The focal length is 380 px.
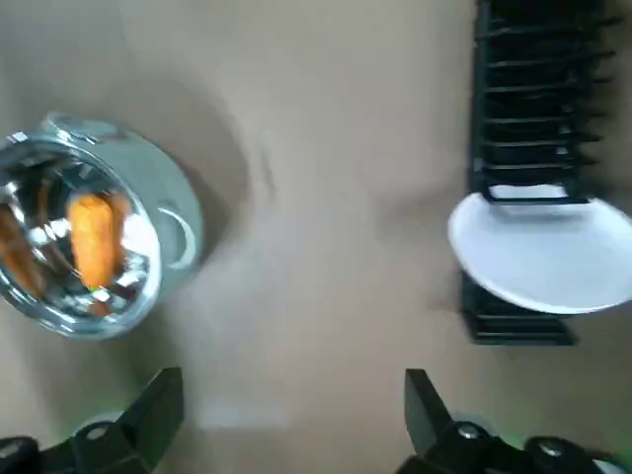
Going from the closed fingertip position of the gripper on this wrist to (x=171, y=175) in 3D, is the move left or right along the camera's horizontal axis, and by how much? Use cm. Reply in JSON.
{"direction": "left", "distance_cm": 17.6}

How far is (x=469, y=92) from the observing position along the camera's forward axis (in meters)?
0.447

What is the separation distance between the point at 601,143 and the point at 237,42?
451 millimetres

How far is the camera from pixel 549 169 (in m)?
0.425

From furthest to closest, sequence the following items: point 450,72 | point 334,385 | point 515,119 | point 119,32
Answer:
point 334,385 > point 119,32 > point 450,72 > point 515,119

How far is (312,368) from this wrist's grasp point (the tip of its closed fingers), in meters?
0.470

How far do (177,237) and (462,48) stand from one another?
390 mm

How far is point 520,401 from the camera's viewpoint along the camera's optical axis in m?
0.571

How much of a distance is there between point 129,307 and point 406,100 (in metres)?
0.417

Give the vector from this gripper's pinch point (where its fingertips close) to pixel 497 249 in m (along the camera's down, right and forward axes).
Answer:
(-0.043, 0.206, 0.262)

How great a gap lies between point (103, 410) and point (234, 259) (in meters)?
0.410

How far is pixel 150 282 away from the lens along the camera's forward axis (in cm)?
43.4

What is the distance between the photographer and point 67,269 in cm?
52.6

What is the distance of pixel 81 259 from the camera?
0.485 meters

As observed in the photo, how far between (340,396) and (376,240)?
27.0 centimetres

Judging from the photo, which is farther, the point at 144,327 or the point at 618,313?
the point at 144,327

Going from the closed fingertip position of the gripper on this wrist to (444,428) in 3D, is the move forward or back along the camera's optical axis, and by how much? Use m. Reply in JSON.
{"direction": "back", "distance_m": 0.053}

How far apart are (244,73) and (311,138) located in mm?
115

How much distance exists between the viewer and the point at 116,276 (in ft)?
1.704

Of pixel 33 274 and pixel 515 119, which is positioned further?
pixel 33 274

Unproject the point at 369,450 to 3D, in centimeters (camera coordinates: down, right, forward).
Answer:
(35.7, 8.8, 63.8)

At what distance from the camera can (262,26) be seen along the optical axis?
455mm

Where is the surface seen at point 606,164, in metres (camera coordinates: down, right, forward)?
(-0.089, 0.346, 0.453)

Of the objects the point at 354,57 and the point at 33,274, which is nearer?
the point at 354,57

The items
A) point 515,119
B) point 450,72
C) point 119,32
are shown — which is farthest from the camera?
point 119,32

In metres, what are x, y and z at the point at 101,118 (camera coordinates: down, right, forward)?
(-0.163, -0.295, 0.517)

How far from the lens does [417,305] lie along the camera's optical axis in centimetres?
54.3
